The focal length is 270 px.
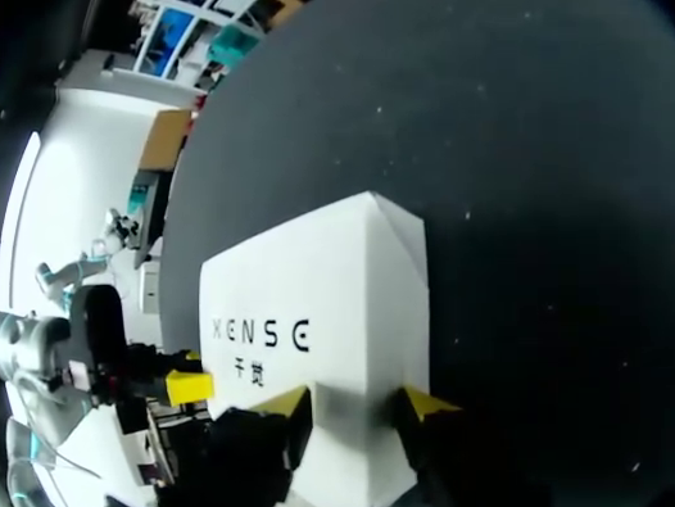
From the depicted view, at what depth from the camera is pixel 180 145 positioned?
1090 mm

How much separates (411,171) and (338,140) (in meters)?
0.073

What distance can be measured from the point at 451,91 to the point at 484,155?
5.2 centimetres

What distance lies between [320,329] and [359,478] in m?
0.068

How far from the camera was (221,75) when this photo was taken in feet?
7.196

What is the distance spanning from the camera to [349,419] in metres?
0.091

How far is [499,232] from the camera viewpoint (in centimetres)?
10.5

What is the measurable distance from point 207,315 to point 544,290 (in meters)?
0.228

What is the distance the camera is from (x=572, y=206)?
0.081 metres

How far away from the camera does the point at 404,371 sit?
10.1 centimetres

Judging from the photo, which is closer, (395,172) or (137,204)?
(395,172)

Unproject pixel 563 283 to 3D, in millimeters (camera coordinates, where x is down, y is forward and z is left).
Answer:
(9, 81, -93)

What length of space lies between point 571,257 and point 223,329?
0.684 feet

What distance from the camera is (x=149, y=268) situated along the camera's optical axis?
2.207 meters

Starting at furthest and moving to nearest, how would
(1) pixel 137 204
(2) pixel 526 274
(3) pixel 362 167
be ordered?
(1) pixel 137 204 > (3) pixel 362 167 > (2) pixel 526 274

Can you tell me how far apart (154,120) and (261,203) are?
1315 millimetres

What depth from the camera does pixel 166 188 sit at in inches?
43.42

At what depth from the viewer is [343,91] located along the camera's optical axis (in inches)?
7.72

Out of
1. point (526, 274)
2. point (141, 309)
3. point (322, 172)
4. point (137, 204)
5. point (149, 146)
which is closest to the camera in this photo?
point (526, 274)

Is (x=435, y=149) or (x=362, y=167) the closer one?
(x=435, y=149)

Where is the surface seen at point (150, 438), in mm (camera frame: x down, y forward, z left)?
(1397, 1371, 1540)

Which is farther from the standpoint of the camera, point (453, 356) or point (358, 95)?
point (358, 95)

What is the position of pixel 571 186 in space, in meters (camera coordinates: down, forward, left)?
(-0.034, 0.082, -0.101)
